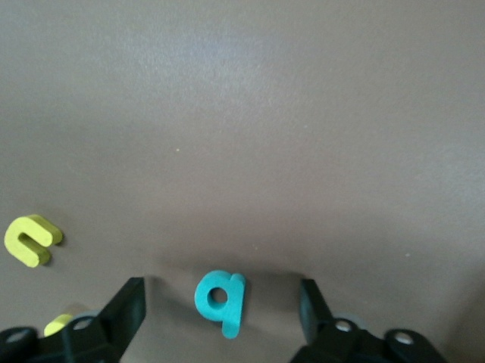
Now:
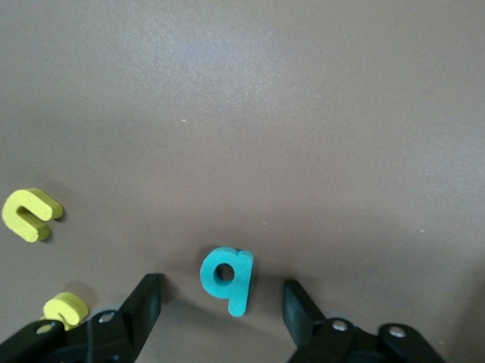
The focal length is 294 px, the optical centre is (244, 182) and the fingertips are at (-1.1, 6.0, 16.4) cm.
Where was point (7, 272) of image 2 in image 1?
[9, 296]
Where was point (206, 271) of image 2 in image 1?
[200, 294]
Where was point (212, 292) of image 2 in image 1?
[205, 315]
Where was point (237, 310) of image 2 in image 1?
[231, 332]
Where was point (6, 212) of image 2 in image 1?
[8, 238]
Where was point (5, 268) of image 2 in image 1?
[7, 291]
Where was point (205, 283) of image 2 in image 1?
[199, 306]
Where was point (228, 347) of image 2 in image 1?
out of view
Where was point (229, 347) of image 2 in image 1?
out of view
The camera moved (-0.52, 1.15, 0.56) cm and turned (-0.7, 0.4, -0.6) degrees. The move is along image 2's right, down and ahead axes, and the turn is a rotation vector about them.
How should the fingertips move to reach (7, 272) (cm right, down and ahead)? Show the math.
Same point in image 1: (9, 296)
Lens distortion: small
With the camera's turn undone = (9, 296) rotated by (0.7, -0.4, 0.6) degrees = (6, 290)
Parallax in y = 290 - 272 = 18 px
Pixels from centre = 290 - 182 = 108 px
Depth = (focal length × move down - pixels from centre × move ahead) / parallax = (294 × 1.15 - 108 × 0.56) / 18 = (338.1 - 60.48) / 18 = 277.62 / 18 = 15.4 cm
Right of the camera ≈ -12.6 cm
Down from the camera ≈ 4.8 cm
From the fingertips = (right, down, depth) - fingertips = (-12.6, 4.8, 15.4) - (-1.1, 6.0, 16.4) = (-11.5, -1.2, -1.0) cm
Between the fingers? no
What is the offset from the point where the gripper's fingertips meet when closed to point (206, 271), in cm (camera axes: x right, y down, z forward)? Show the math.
Same point in image 1: (200, 294)
Lens distortion: small
With the camera's turn undone = (200, 294) rotated by (0.7, -0.4, 0.6) degrees = (197, 290)
Parallax in y = 290 - 271 = 19 px
Pixels from centre = 290 - 182 = 108 px
Depth = (focal length × move down - pixels from centre × move ahead) / parallax = (294 × 1.15 - 108 × 0.56) / 19 = (338.1 - 60.48) / 19 = 277.62 / 19 = 14.6 cm
Right of the camera = (x - centre x) × depth / focal length = (206 - 244) × 14.6 / 294 = -1.9 cm
Down from the camera = (y - centre y) × depth / focal length = (271 - 182) × 14.6 / 294 = 4.4 cm
From the fingertips = (right, down, depth) - fingertips = (-1.9, 4.4, 14.6) - (-1.1, 6.0, 16.4) = (-0.8, -1.6, -1.8) cm
Between the fingers? maybe
